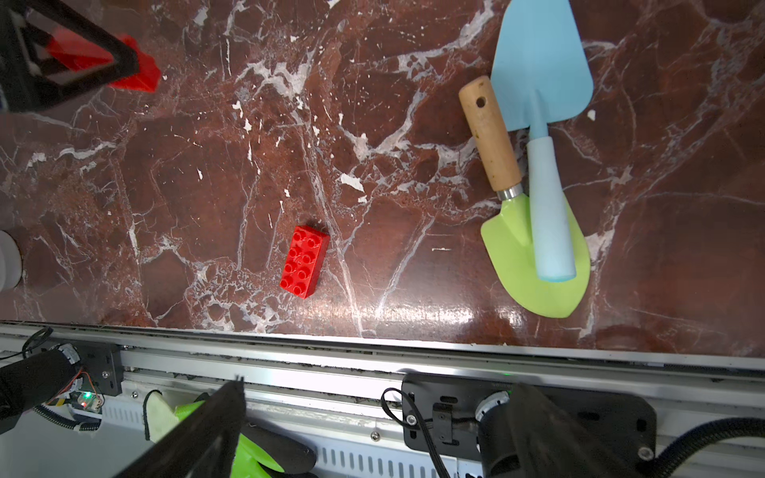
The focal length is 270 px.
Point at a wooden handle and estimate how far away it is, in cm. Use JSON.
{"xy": [476, 93], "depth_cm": 19.5}
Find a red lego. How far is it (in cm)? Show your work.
Pixel: (309, 244)
Edges: (294, 293), (314, 229)
Size in the image = sqrt((314 - 294)^2 + (293 - 229)^2) = 67 px
Real size ≈ 6.4 cm
Distance from the camera = focal length * real size / size in the image = 270 * 6.4 / 67 = 25.8 cm
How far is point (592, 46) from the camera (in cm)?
20.3
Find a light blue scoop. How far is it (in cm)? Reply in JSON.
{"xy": [540, 73], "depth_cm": 20.5}
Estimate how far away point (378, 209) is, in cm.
26.2
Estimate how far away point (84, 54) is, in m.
0.20
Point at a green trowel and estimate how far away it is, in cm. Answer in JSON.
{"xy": [551, 299], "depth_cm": 22.1}
